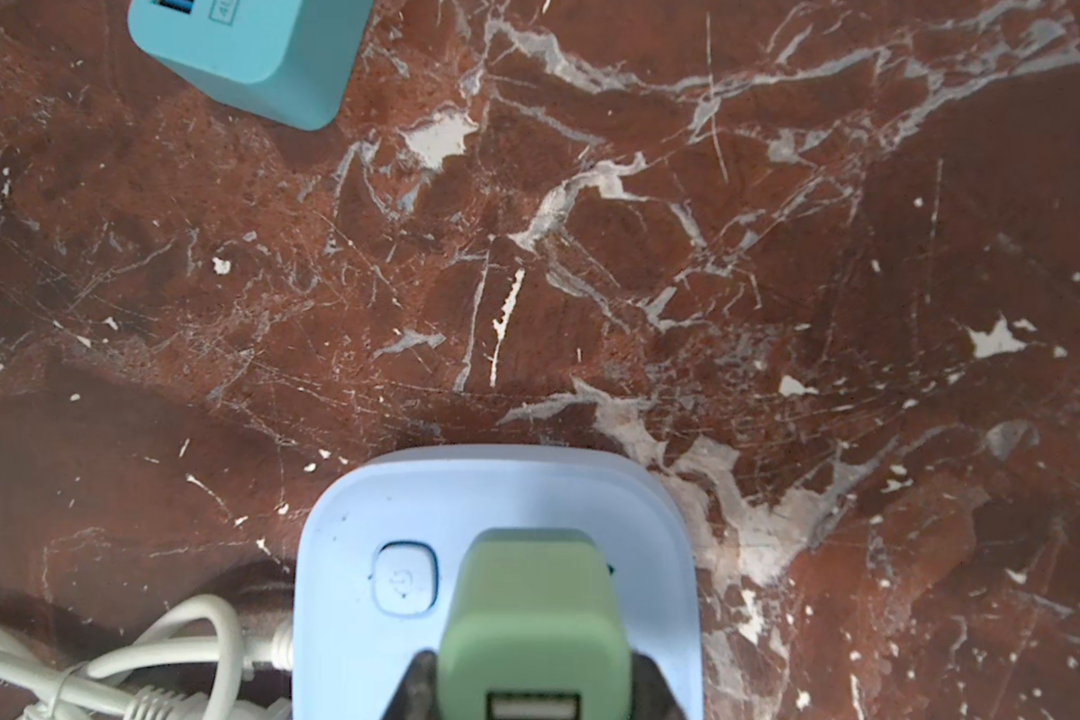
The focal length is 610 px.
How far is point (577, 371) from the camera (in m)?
0.17
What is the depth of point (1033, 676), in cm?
15.0
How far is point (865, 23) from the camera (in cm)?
16.4
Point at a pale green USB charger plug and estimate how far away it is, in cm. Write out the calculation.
Pixel: (530, 611)
Endpoints: (435, 700), (631, 700)
Size in the image = 631 - 435 = 196 px
True size ≈ 2.5 cm
Distance from the camera = focal length × true size / size in the image = 610 × 2.5 / 196 = 7.8 cm
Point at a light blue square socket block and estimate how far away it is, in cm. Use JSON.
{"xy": [339, 659], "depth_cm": 15.0}
